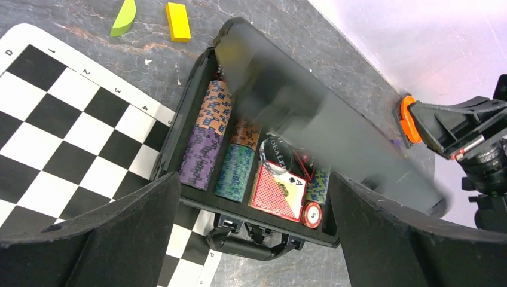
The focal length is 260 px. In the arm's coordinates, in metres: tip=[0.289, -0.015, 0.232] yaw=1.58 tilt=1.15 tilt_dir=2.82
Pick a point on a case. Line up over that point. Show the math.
Case: pixel (237, 215)
Where the gripper would land: (151, 182)
Gap right in the image: about 0.093 m
Gap up in the image: about -0.042 m
Image right, in the arm's axes = (cos(yaw), sin(yaw)) = (cos(1.58), sin(1.58)) = (-0.009, 1.000)
Image up, in the arm's axes = (-sin(yaw), cos(yaw)) = (-1.000, -0.009)
Move = gap right * image right + gap up * image up = 0.093 * (-0.009, 1.000) + (-0.042) * (-1.000, -0.009) = (0.041, 0.093) m
Target = tip + move = (0.289, -0.015) + (0.041, 0.093) = (0.330, 0.078) m
Distance to move = sqrt(0.041^2 + 0.093^2) = 0.102 m
Lined up before moving (within 0.02 m)? 0.102 >= 0.02, so no
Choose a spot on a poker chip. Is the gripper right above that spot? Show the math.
Poker chip: pixel (312, 211)
Where the gripper would land: (151, 182)
Gap right in the image: about 0.232 m
Gap up in the image: about -0.045 m
Image right, in the arm's axes = (cos(yaw), sin(yaw)) = (cos(1.58), sin(1.58)) = (-0.009, 1.000)
Image up, in the arm's axes = (-sin(yaw), cos(yaw)) = (-1.000, -0.009)
Move = gap right * image right + gap up * image up = 0.232 * (-0.009, 1.000) + (-0.045) * (-1.000, -0.009) = (0.043, 0.232) m
Target = tip + move = (0.289, -0.015) + (0.043, 0.232) = (0.332, 0.217) m
Distance to move = sqrt(0.043^2 + 0.232^2) = 0.236 m
Lined up (within 0.02 m)? 0.236 >= 0.02, so no
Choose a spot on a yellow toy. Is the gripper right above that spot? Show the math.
Yellow toy: pixel (176, 14)
Where the gripper would land: (151, 182)
Gap right in the image: about 0.015 m
Gap up in the image: about 0.232 m
Image right, in the arm's axes = (cos(yaw), sin(yaw)) = (cos(1.58), sin(1.58)) = (-0.009, 1.000)
Image up, in the arm's axes = (-sin(yaw), cos(yaw)) = (-1.000, -0.009)
Move = gap right * image right + gap up * image up = 0.015 * (-0.009, 1.000) + 0.232 * (-1.000, -0.009) = (-0.232, 0.013) m
Target = tip + move = (0.289, -0.015) + (-0.232, 0.013) = (0.057, -0.002) m
Distance to move = sqrt((-0.232)^2 + 0.013^2) = 0.232 m
Lined up (within 0.02 m)? 0.232 >= 0.02, so no
